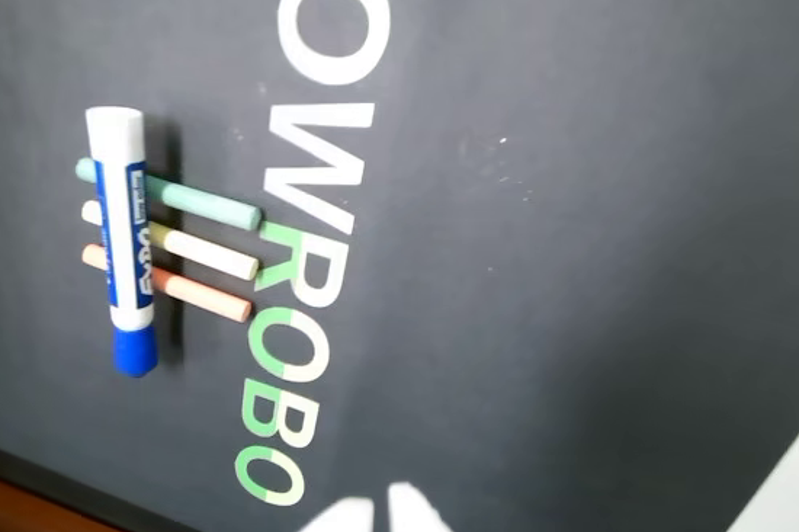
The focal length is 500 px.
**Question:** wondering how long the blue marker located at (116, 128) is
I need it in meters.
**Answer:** 0.116

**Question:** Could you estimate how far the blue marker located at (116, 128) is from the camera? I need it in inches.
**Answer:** 7.2

